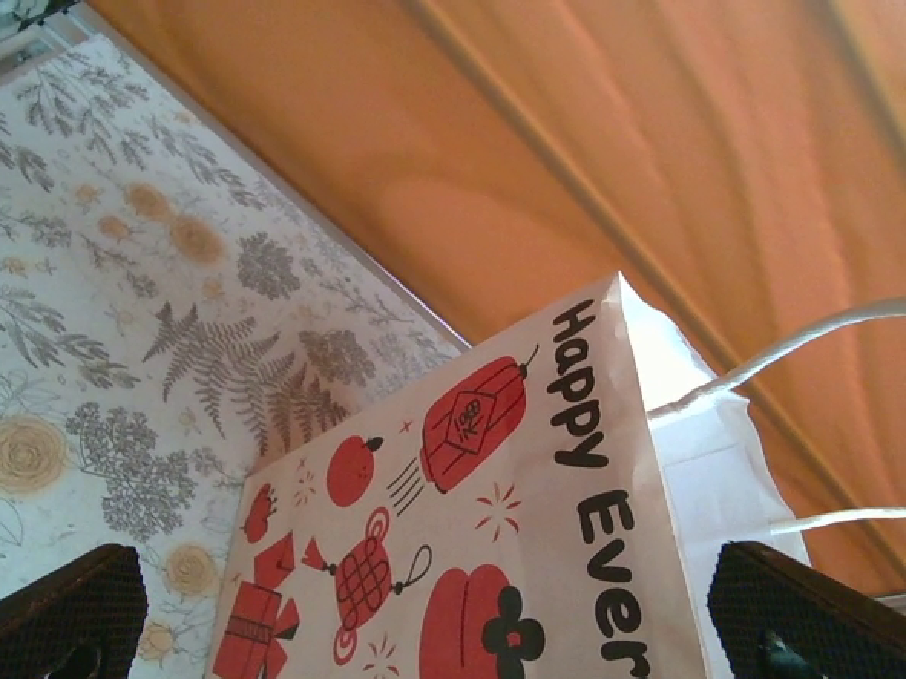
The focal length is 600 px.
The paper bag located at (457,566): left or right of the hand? Looks like right.
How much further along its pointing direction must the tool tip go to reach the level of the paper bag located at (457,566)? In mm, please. 90 millimeters from the fingertips.
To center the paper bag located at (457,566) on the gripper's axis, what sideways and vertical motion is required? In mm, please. Go 12 millimeters to the right and 88 millimeters down.
